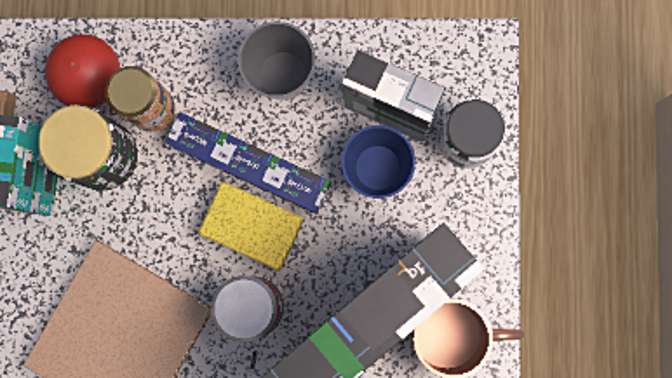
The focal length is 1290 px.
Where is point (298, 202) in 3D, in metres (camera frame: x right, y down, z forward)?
(-0.040, 0.015, 1.376)

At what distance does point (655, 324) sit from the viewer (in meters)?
2.13

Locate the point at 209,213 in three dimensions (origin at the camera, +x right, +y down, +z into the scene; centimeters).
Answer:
(-13.5, 2.6, 137.8)

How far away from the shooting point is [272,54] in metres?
1.42

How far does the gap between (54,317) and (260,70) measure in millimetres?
351

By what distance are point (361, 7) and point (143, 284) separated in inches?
36.36

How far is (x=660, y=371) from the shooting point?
6.963 ft

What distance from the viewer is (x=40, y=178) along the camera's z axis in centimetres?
135.3

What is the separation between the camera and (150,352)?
1.39 metres

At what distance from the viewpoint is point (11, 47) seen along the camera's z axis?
4.715 feet

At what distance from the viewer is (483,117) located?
130.3 cm

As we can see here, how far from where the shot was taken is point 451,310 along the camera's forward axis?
1.40 meters

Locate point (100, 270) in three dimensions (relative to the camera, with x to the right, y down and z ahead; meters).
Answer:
(-0.257, 0.089, 1.395)

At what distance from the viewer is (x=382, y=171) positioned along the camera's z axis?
1.41m
